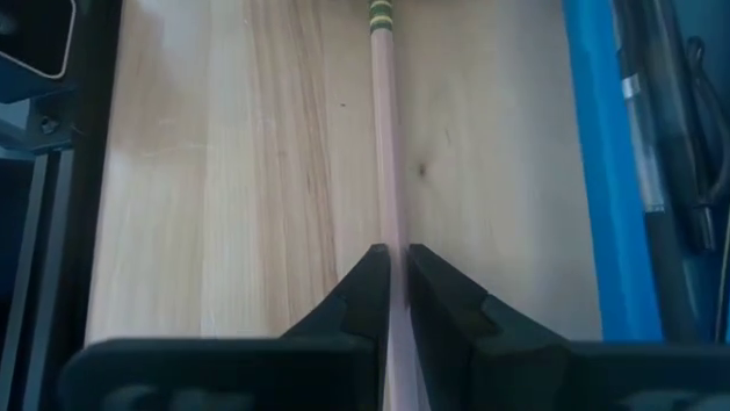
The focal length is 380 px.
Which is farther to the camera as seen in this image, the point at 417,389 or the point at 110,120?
the point at 110,120

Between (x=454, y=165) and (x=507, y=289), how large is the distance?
0.037 m

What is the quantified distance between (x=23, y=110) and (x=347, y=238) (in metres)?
0.123

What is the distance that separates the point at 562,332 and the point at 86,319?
138 millimetres

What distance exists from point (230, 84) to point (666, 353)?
0.128 m

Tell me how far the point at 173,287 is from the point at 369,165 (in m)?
0.067

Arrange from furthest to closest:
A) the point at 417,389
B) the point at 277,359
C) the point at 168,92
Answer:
the point at 168,92 > the point at 417,389 > the point at 277,359

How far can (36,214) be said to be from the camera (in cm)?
12.3

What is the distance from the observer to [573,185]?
0.101 m

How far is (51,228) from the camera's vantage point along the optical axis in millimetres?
121

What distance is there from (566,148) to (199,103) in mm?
114

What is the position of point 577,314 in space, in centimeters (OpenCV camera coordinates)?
(5.3, 2.7, 9.3)

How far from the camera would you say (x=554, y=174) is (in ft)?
0.335

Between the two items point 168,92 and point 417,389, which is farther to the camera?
point 168,92

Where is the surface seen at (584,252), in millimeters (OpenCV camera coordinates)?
(57, 12, 96)

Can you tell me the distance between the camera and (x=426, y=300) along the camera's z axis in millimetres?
84

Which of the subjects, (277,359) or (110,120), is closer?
(277,359)

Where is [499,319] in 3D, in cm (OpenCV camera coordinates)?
(2.3, 1.9, 6.3)

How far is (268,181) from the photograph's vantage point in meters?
0.114

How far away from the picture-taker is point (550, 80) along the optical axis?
0.356ft

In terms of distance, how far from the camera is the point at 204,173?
0.118 metres

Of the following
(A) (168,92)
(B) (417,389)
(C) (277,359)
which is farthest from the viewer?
(A) (168,92)

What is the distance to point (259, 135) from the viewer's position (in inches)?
4.67
